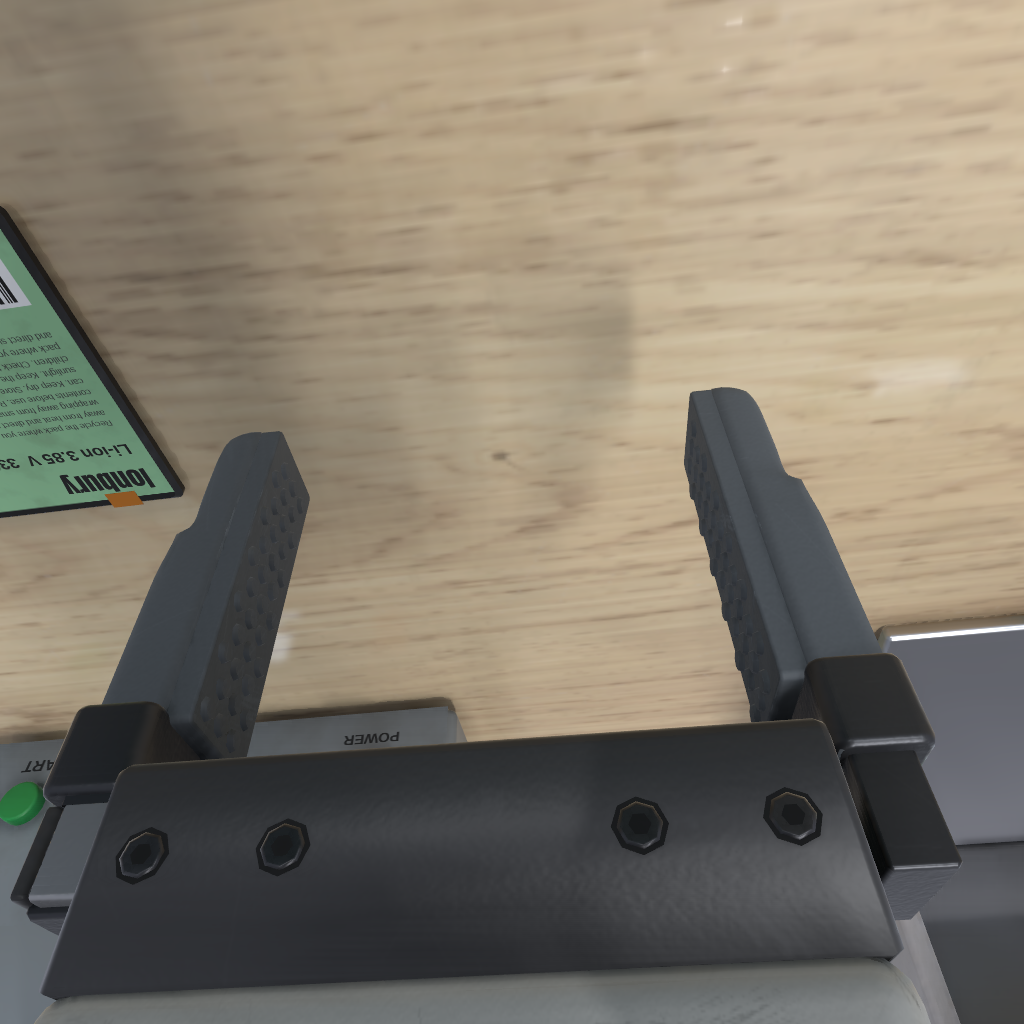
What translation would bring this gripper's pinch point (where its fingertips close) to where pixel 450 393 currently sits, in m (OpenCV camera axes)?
(-0.010, -0.016, 0.041)

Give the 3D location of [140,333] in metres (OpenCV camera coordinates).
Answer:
(-0.080, -0.038, 0.158)

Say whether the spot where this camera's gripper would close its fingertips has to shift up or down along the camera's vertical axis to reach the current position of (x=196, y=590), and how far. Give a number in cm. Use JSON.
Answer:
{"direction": "down", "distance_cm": 2.2}

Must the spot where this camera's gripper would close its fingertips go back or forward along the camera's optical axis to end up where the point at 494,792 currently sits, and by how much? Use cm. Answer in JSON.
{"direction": "back", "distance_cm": 6.3}

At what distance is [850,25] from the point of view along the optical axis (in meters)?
0.119

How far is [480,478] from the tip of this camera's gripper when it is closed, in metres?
0.060

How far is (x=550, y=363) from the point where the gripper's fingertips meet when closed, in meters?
0.043

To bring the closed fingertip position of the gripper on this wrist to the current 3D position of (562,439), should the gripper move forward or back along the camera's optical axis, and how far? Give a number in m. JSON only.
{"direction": "forward", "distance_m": 0.051}

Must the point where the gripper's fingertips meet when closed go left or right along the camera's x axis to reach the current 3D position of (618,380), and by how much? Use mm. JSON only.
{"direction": "right", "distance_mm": 29}

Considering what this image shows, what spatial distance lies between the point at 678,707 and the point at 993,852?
0.215m

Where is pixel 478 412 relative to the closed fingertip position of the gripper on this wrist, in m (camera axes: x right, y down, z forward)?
(-0.004, -0.012, 0.045)

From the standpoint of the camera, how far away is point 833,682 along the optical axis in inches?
3.15

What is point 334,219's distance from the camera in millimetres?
141

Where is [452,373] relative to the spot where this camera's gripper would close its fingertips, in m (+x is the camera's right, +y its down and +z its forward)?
(-0.009, -0.020, 0.037)

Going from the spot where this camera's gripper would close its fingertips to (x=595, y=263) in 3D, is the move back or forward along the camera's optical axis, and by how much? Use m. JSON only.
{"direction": "forward", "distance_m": 0.018}

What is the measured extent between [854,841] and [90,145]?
15.5 cm

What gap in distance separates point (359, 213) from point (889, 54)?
96 mm

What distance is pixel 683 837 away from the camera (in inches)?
2.44

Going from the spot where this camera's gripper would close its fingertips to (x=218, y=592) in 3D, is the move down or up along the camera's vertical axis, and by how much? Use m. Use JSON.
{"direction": "down", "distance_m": 0.023}

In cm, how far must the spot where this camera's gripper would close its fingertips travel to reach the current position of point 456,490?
6.4
